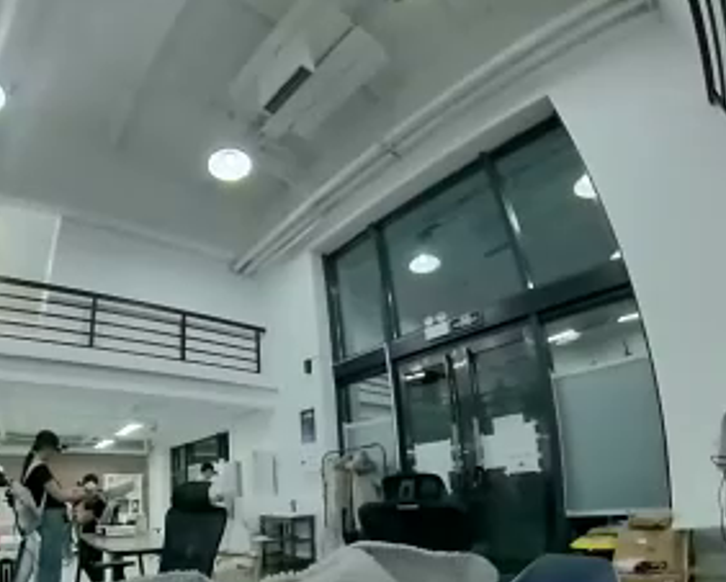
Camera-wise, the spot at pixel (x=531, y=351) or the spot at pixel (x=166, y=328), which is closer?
It looks like the spot at pixel (x=531, y=351) is nearer.

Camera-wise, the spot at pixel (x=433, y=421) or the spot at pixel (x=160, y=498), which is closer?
It looks like the spot at pixel (x=433, y=421) is nearer.

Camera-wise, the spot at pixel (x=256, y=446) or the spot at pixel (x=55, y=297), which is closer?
It looks like the spot at pixel (x=55, y=297) is nearer.

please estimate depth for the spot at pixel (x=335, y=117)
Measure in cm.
It's about 521 centimeters away.

